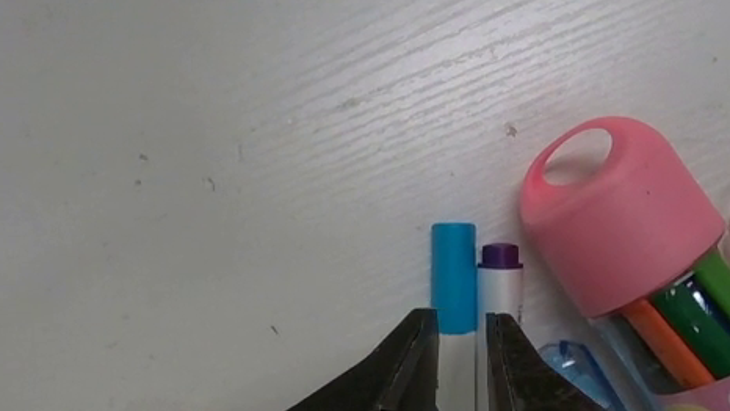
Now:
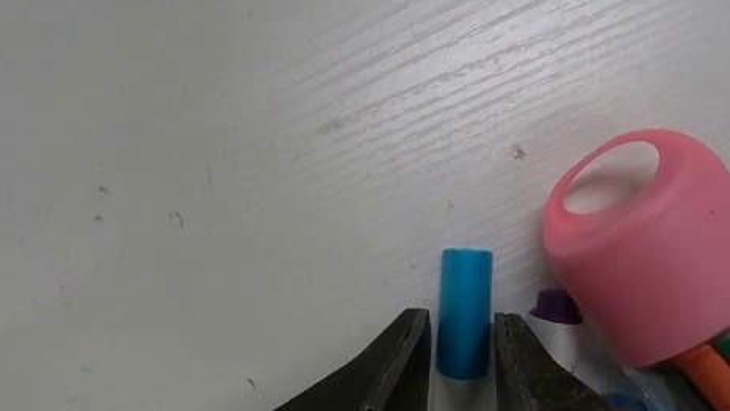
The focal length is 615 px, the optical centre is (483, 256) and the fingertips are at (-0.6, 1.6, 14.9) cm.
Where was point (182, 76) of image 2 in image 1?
[215, 58]
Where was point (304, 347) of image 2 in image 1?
[322, 298]
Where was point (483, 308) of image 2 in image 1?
[469, 270]
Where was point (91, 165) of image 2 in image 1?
[131, 135]
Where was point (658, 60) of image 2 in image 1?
[630, 53]
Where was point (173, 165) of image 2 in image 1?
[206, 136]
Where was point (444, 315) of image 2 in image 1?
[436, 276]
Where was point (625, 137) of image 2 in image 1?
[588, 123]
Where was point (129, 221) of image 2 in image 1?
[166, 186]
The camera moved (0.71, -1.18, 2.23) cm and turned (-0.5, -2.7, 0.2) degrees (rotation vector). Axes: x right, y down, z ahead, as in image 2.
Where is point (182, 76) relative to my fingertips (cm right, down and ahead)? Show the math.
Match in image 1: (215, 58)
Lens distortion: small
Corrected for the turn = (215, 58) rotated by (0.5, 2.7, -0.2) degrees = (247, 57)
Shift in x = 247 - 182 = 65 px
Pixels from centre = 247 - 483 = -236 px
Depth = (focal length · move right - pixels from centre · move ahead) / shift = (615 · 0.71 - (-236) · 2.23) / 65 = (436.65 - (-526.28)) / 65 = 962.93 / 65 = 14.8 cm
Right of the camera = (x - centre x) · depth / focal length = (182 - 483) · 14.8 / 615 = -7.2 cm
Down from the camera = (y - centre y) · depth / focal length = (76 - 256) · 14.8 / 615 = -4.3 cm
Offset = (right, down, depth) - fingertips = (-7.2, -4.3, 14.8) - (-0.6, 1.6, 14.9) = (-6.6, -5.9, -0.1) cm
Between the fingers? no
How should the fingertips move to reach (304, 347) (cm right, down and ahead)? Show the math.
Match in image 1: (322, 298)
Lens distortion: small
Corrected for the turn = (322, 298) rotated by (0.5, 2.7, -0.2) degrees = (353, 293)
Shift in y = 293 - 347 = -54 px
Pixels from centre = 293 - 256 = 37 px
Depth = (focal length · move down - pixels from centre · move ahead) / shift = (615 · (-1.18) - 37 · 2.23) / (-54) = (-725.7 - 82.51) / (-54) = -808.21 / (-54) = 15.0 cm
Right of the camera = (x - centre x) · depth / focal length = (304 - 483) · 15.0 / 615 = -4.4 cm
Down from the camera = (y - centre y) · depth / focal length = (347 - 256) · 15.0 / 615 = 2.2 cm
Offset = (right, down, depth) - fingertips = (-4.4, 2.2, 15.0) - (-0.6, 1.6, 14.9) = (-3.8, 0.6, 0.1) cm
Between the fingers? maybe
